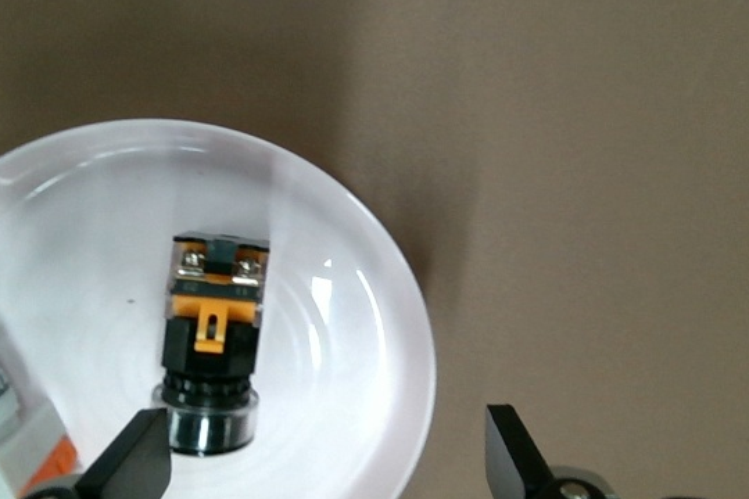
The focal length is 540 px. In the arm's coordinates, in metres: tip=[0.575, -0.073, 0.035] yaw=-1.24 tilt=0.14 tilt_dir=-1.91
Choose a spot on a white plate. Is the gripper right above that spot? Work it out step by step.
White plate: pixel (359, 301)
Spot straight below the gripper: (320, 359)
Error right in the image ≈ 0.015 m
Error up in the image ≈ 0.022 m
Image right, in the arm's axes = (cos(yaw), sin(yaw)) = (cos(-1.24), sin(-1.24)) = (0.325, -0.946)
Image up, in the arm's axes = (-sin(yaw), cos(yaw)) = (0.946, 0.325)
Move = error right · image right + error up · image up = 0.015 · (0.325, -0.946) + 0.022 · (0.946, 0.325) = (0.026, -0.007) m
New position = tip + move = (0.575, -0.073) + (0.026, -0.007) = (0.601, -0.080) m
Length of the move = √(0.026² + (-0.007)²) = 0.027 m
Lined up (within 0.02 m)? 0.027 ≥ 0.02, so no
